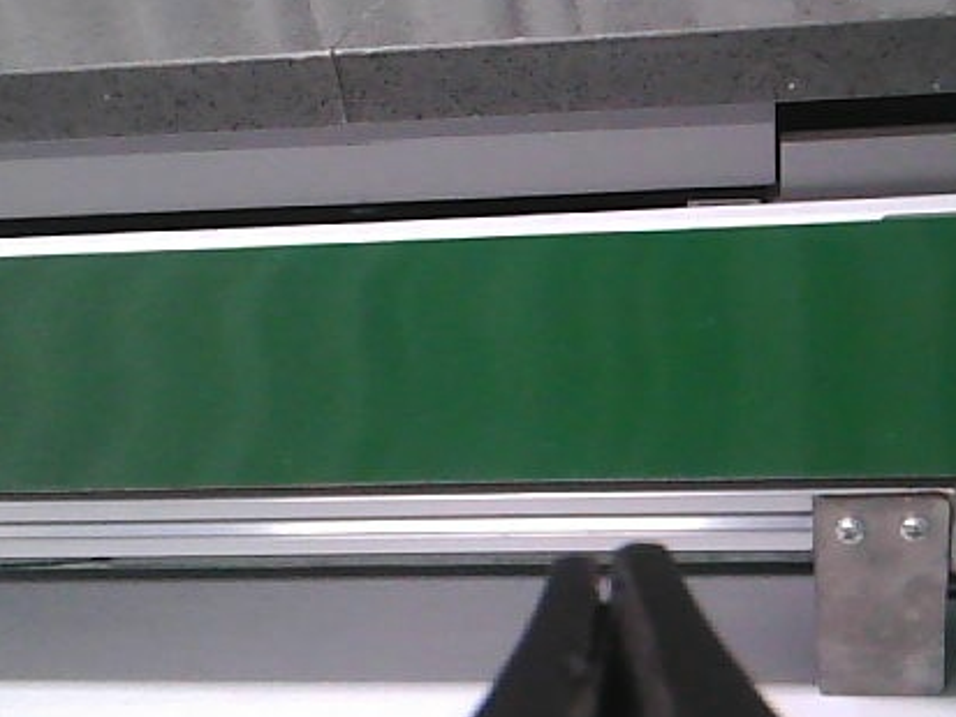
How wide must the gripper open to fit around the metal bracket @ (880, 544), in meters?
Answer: I'd say 0.033 m.
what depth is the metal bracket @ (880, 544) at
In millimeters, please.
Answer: It's 294 mm away.
